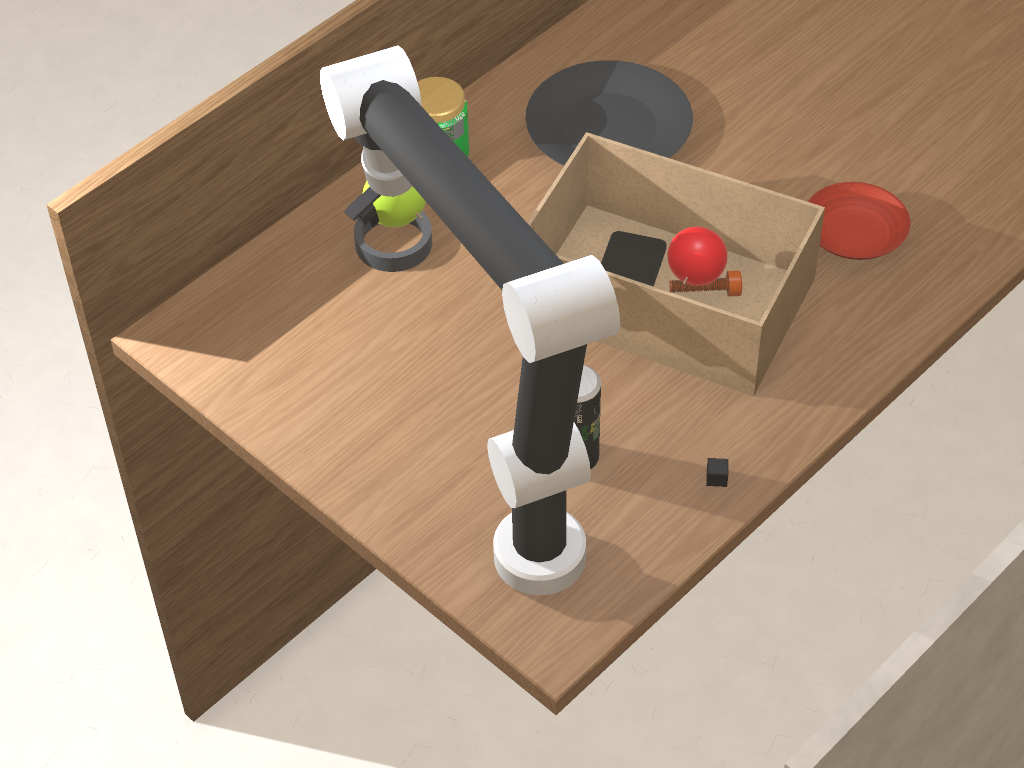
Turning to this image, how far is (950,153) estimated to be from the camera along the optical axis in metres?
2.577

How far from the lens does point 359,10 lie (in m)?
2.467

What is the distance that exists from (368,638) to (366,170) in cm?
118.3

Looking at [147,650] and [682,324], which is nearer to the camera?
[682,324]

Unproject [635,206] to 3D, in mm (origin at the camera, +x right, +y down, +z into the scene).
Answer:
(150, -215, 2488)

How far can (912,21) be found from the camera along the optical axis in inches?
107.79

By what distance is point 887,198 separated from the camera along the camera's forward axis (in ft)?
8.191

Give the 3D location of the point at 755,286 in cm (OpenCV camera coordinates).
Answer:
(28.9, -11.6, 243.5)

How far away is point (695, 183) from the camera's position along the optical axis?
7.916 ft

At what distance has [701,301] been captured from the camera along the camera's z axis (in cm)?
242.1

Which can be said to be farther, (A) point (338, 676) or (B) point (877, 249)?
(A) point (338, 676)

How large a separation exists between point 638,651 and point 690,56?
3.164 feet

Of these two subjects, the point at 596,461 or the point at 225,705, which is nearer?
the point at 596,461

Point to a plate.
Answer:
(609, 109)

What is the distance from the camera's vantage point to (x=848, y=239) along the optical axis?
248.0 cm

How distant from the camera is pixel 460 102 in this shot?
2.505 m

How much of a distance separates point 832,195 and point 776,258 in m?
0.128

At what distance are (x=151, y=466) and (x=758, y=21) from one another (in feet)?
3.264

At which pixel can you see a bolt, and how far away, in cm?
[720, 283], 241.2 cm
